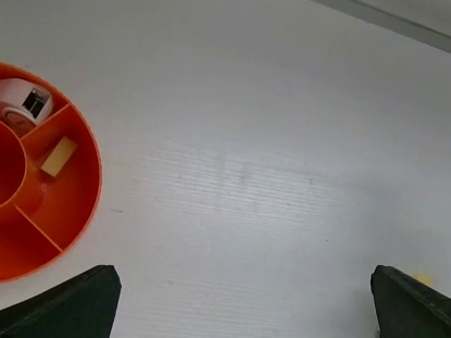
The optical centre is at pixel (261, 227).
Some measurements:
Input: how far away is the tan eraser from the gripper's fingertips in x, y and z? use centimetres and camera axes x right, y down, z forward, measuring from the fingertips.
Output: (-15.0, -7.2, 17.3)
